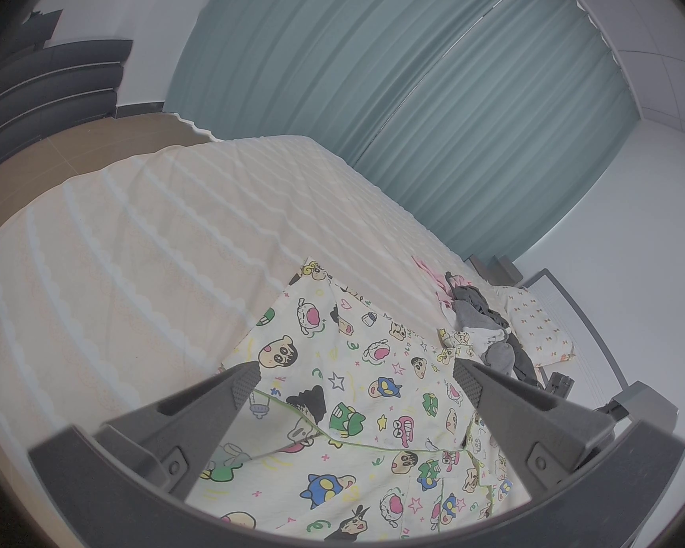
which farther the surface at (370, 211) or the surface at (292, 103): the surface at (292, 103)
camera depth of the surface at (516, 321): 1.01m
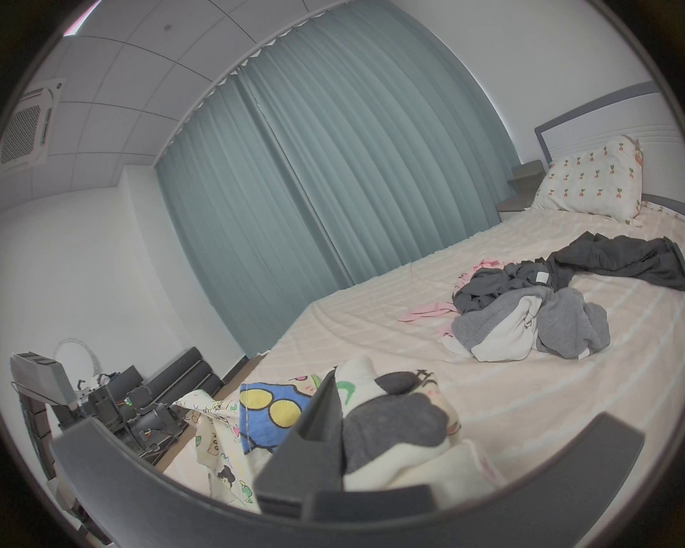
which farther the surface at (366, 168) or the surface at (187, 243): the surface at (187, 243)
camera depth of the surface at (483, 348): 0.28m
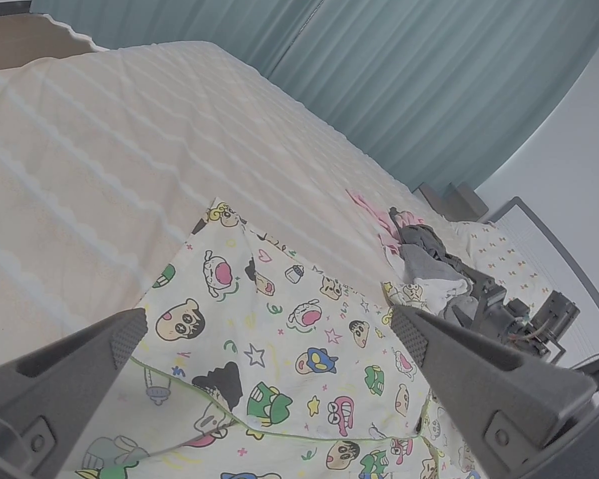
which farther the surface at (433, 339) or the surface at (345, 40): the surface at (345, 40)
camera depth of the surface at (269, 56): 1.13m
